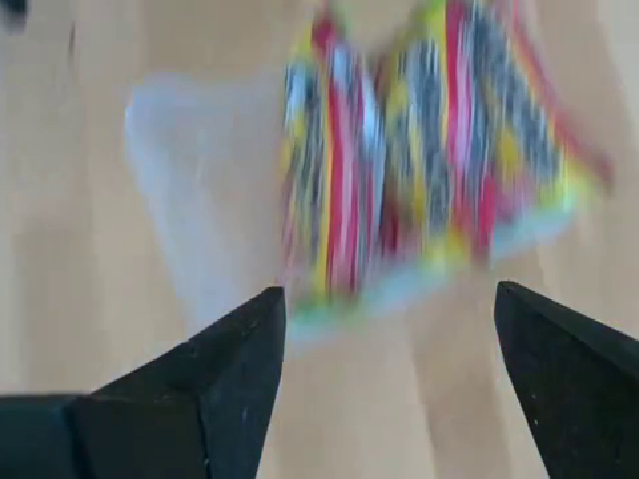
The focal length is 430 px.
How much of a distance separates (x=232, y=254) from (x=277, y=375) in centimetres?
18.5

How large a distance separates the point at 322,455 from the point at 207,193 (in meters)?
0.178

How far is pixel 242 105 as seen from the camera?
0.970 ft

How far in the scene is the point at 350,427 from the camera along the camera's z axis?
0.261 metres

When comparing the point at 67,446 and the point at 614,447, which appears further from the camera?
the point at 614,447

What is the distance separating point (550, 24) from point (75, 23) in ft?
1.121

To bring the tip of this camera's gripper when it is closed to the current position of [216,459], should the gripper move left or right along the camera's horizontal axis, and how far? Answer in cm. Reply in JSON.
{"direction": "left", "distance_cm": 3.2}

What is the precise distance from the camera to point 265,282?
27.5 centimetres

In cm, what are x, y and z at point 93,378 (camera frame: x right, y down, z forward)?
(-13.3, 8.2, 26.2)

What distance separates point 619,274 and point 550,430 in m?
0.258

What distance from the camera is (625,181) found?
0.964 feet

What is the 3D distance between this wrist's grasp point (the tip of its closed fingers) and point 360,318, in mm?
167

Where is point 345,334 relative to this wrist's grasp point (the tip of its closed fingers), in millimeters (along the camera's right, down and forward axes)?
(0, 41, 162)

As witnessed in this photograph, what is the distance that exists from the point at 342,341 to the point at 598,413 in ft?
0.686

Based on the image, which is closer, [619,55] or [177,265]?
[177,265]

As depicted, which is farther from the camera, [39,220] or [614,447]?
[39,220]

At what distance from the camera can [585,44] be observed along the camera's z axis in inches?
12.28

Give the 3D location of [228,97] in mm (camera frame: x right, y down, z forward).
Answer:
(-61, -96, 296)

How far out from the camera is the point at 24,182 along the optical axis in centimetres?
28.2

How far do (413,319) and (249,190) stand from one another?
0.135m

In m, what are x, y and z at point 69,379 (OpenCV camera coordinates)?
(-0.147, 0.083, 0.262)

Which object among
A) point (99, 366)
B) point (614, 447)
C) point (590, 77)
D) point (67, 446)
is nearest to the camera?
point (67, 446)

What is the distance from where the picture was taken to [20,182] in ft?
0.926

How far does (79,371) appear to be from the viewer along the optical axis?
0.263m

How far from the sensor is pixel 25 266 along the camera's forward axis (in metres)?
0.273

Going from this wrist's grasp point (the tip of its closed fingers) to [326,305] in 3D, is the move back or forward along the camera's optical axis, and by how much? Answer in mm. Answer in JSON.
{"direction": "forward", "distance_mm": 165}

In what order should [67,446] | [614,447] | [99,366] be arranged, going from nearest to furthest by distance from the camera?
[67,446] → [614,447] → [99,366]
